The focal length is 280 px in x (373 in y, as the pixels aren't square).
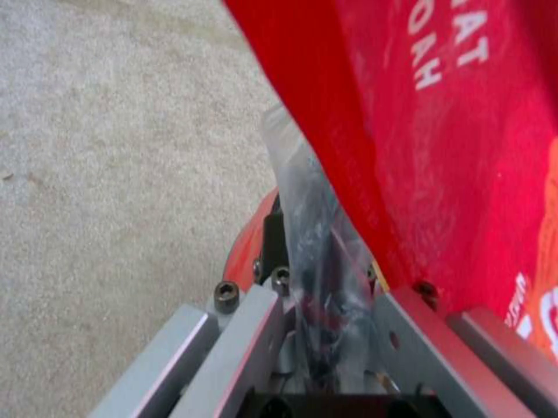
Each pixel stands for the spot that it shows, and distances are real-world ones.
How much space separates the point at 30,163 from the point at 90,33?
0.224 meters

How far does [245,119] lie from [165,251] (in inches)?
10.22

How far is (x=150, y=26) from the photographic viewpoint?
55.9 cm

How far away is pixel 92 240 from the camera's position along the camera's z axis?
362 millimetres

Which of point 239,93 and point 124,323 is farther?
point 239,93

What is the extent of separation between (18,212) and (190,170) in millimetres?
218

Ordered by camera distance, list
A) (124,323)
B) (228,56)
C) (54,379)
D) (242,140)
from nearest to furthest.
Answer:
(54,379) < (124,323) < (242,140) < (228,56)

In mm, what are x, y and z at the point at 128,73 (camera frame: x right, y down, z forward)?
(-261, -176, 491)

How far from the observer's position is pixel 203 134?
1.663ft

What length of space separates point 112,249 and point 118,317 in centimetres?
6.7

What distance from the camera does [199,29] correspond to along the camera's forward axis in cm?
61.6

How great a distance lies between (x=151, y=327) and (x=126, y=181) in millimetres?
164

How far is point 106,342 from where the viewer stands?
13.07 inches

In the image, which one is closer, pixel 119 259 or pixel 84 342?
pixel 84 342

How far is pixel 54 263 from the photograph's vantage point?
335 mm

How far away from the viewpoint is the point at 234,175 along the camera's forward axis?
1.648 feet

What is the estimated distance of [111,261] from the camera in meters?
0.364

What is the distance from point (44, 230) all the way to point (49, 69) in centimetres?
21.2

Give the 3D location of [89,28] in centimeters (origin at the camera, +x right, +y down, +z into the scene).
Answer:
(-33.2, -23.8, 49.6)

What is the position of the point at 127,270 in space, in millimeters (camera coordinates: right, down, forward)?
(-197, 61, 370)

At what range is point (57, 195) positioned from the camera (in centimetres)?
36.5

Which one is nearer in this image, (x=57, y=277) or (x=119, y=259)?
(x=57, y=277)

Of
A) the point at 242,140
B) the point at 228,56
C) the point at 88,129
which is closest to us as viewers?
the point at 88,129
